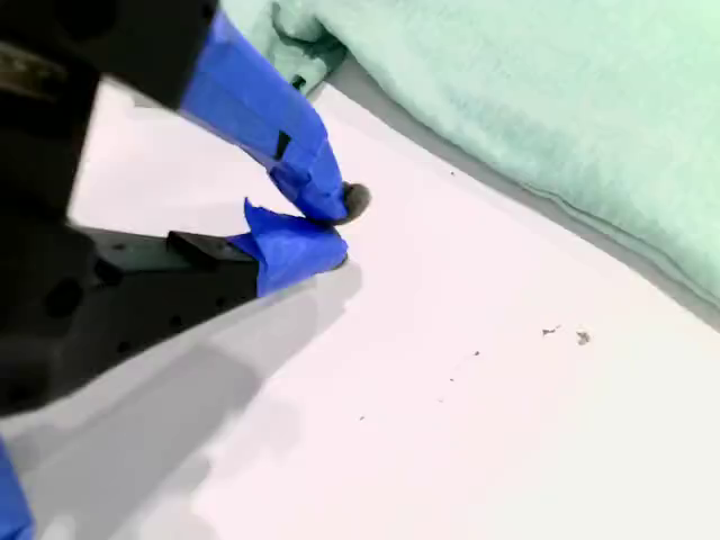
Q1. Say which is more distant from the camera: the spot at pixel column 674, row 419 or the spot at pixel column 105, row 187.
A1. The spot at pixel column 105, row 187.

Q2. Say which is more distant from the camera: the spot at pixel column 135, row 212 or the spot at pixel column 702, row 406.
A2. The spot at pixel column 135, row 212.

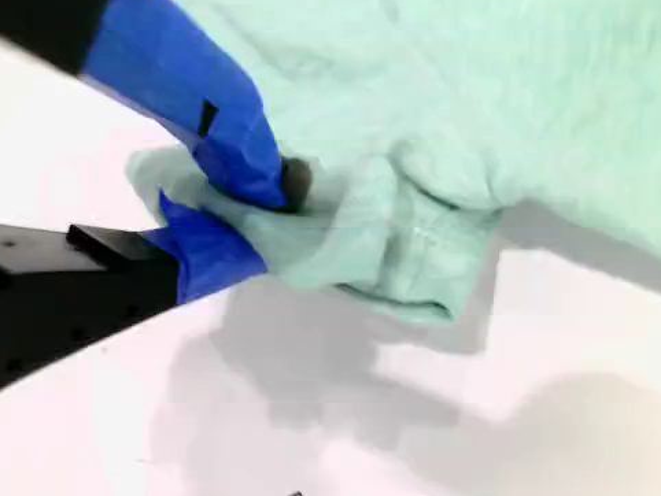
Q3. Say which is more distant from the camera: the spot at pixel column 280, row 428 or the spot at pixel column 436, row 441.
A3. The spot at pixel column 280, row 428.

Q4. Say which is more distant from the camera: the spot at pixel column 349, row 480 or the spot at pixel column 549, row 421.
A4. The spot at pixel column 349, row 480.

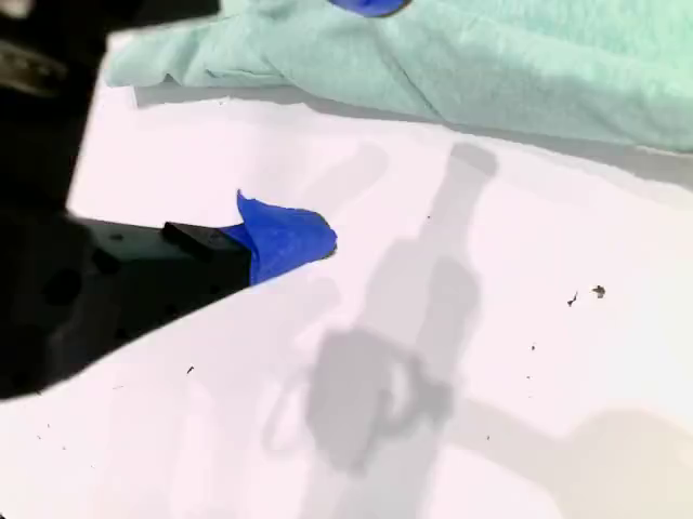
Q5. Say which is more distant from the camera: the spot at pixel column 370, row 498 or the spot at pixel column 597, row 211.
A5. The spot at pixel column 370, row 498.

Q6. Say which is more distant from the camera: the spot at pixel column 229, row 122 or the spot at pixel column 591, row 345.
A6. The spot at pixel column 229, row 122.

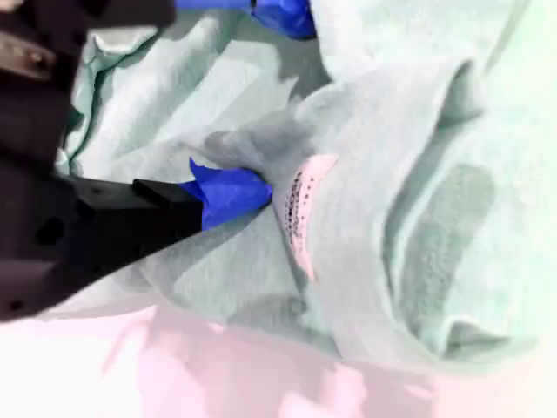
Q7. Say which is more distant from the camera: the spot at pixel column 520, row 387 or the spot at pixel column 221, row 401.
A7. The spot at pixel column 221, row 401.

